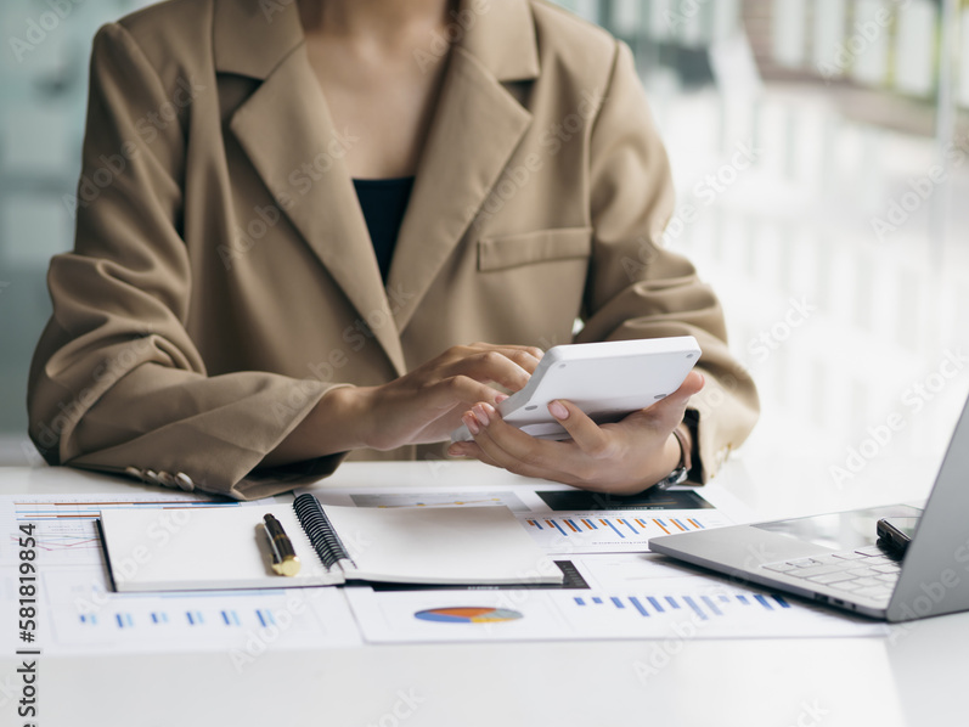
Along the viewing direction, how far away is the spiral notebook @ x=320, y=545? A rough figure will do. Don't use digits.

One thousand one hundred nine millimetres

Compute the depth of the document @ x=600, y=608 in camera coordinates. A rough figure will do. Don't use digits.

One thousand forty-five millimetres

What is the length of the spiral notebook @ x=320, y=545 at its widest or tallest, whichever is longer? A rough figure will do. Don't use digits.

Two hundred sixty-seven millimetres

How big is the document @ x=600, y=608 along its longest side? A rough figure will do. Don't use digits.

Two hundred ninety-two millimetres

